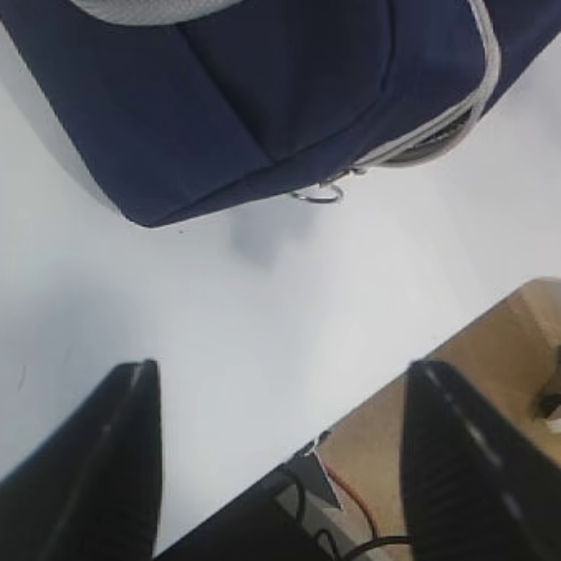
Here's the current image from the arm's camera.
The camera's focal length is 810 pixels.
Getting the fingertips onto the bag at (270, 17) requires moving 3 millimeters to the left, 41 millimeters up and 126 millimeters forward.
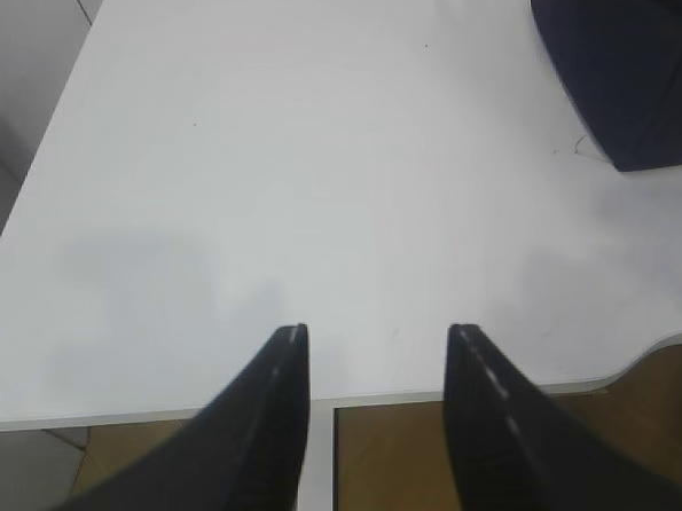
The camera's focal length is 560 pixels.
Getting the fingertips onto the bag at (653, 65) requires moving 162 millimeters to the right, 37 millimeters up and 239 millimeters forward.
